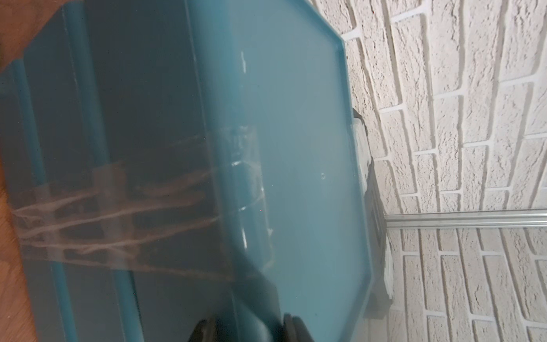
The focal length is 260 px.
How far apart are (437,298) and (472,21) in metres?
0.639

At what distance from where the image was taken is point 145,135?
95 mm

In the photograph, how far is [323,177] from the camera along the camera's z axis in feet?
0.560

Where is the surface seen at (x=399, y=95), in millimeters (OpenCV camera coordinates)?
(265, -149, 583)

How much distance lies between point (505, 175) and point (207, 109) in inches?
33.68

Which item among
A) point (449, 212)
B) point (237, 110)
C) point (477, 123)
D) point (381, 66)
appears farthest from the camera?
point (449, 212)

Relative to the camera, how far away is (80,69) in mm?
111

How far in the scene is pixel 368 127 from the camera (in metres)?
0.667

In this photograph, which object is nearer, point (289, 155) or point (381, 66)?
point (289, 155)

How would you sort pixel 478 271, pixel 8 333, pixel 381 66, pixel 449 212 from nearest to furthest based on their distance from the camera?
1. pixel 8 333
2. pixel 381 66
3. pixel 478 271
4. pixel 449 212

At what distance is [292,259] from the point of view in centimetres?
13.3

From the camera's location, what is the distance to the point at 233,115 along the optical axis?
0.263ft

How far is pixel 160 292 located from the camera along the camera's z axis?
102mm

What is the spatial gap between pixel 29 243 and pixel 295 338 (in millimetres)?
206

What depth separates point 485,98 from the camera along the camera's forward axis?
1.813ft

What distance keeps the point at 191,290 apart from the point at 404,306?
2.737 ft

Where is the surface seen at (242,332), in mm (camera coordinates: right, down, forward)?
(-10, 47, 82)

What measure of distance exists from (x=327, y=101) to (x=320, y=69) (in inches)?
0.83

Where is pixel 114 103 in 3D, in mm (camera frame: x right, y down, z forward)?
(-65, -26, 103)

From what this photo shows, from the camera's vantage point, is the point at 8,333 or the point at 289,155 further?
the point at 8,333

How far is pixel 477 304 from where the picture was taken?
71.7 centimetres

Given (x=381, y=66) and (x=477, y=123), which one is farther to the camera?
(x=477, y=123)

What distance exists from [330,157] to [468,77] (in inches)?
19.63
